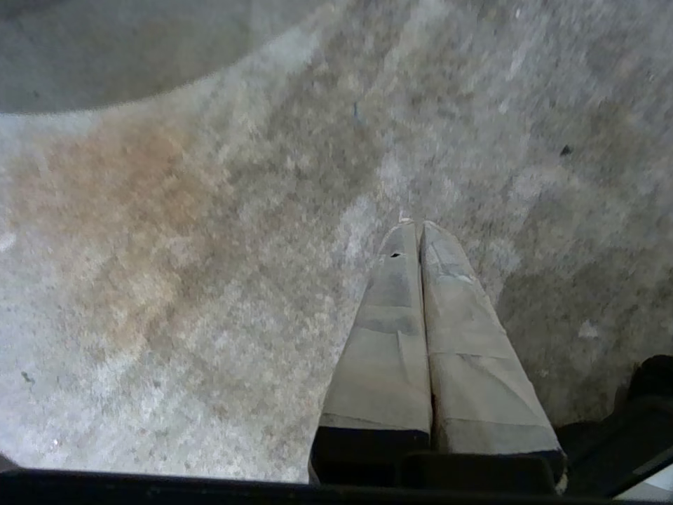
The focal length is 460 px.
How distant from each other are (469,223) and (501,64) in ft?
0.609

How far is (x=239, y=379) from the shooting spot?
0.568 metres

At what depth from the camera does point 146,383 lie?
1.909ft

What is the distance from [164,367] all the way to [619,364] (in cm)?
55.7

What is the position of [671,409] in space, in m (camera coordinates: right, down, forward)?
(0.250, 0.117, 0.316)

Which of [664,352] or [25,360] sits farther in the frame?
[25,360]

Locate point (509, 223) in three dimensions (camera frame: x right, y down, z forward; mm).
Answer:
(204, -34, 522)

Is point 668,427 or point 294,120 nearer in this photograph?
point 668,427

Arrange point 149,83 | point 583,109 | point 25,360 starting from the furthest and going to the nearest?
point 25,360, point 149,83, point 583,109

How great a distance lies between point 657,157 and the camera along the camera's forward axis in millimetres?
498

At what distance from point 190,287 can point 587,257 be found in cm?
47.8

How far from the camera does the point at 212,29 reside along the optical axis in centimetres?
54.1

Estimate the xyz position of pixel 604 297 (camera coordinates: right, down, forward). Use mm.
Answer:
(320, 54, 516)

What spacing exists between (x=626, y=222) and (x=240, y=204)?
45.6 cm

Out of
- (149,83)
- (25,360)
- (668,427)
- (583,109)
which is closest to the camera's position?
(668,427)

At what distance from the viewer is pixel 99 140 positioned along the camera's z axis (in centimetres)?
56.6

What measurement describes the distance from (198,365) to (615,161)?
55.6 centimetres

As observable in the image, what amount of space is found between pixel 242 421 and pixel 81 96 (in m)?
0.436

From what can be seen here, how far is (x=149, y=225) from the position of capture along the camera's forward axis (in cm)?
56.6

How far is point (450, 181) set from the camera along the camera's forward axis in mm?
526

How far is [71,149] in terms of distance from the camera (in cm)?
57.0

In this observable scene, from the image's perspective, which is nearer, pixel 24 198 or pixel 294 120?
pixel 294 120

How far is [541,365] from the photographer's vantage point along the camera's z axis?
52.9 cm
